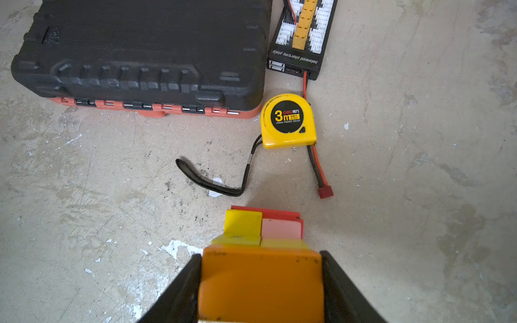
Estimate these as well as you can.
Using a heat-style depth colormap where near is light and far is dark, would the orange block at pixel (x=259, y=284) or the yellow tape measure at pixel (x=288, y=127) be the darker patch? Answer the orange block at pixel (x=259, y=284) or the yellow tape measure.
the yellow tape measure
If this picture were rotated 90 degrees counterclockwise, which of the yellow tape measure or the orange block at pixel (x=259, y=284) would be further left?
the yellow tape measure
Suppose a radar at the camera lens pinged once. Would the echo off the orange block at pixel (x=259, y=284) arrive after the echo off the yellow tape measure?
no
